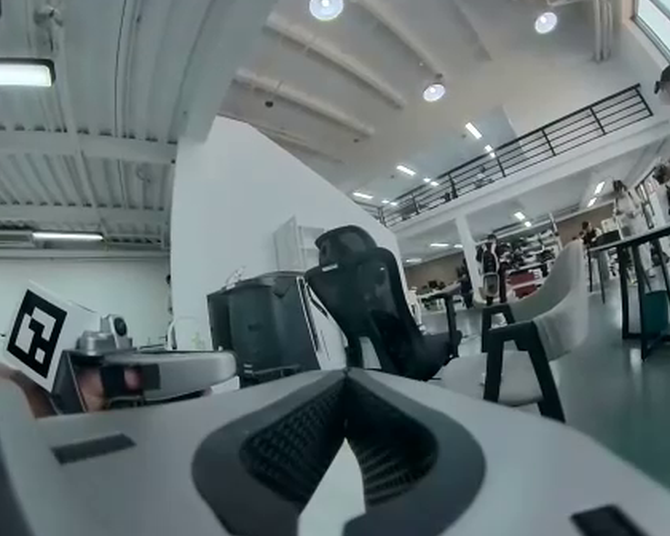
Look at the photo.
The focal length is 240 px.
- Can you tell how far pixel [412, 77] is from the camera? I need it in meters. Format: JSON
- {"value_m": 4.94}
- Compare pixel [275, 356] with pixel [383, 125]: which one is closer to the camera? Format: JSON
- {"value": "pixel [275, 356]"}
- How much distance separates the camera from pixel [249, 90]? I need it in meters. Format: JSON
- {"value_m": 4.71}
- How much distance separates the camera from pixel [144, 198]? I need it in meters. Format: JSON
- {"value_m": 2.95}
